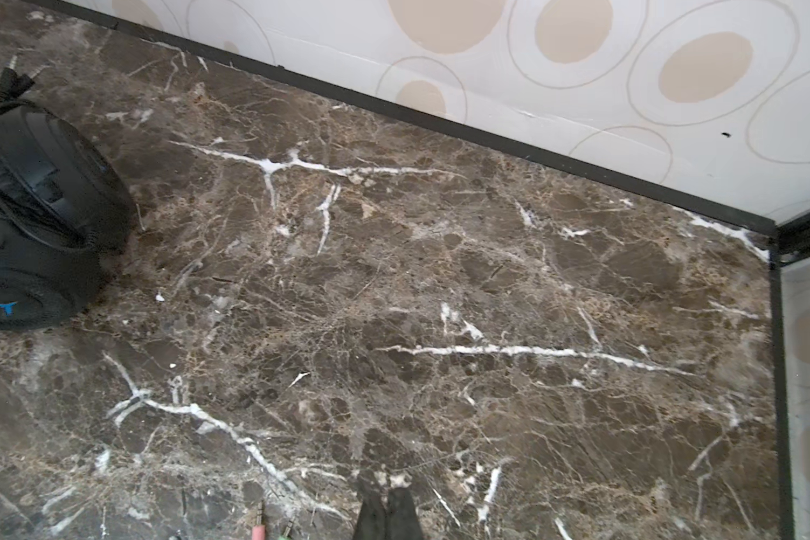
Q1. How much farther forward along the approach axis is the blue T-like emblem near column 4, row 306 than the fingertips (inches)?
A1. Around 6.2 in

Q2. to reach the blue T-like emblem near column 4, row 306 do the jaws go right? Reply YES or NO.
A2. NO

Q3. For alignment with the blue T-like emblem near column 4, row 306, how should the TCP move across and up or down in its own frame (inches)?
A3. 10.1 in left; 1.0 in down

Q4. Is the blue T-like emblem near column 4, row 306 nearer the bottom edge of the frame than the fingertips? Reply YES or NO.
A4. NO

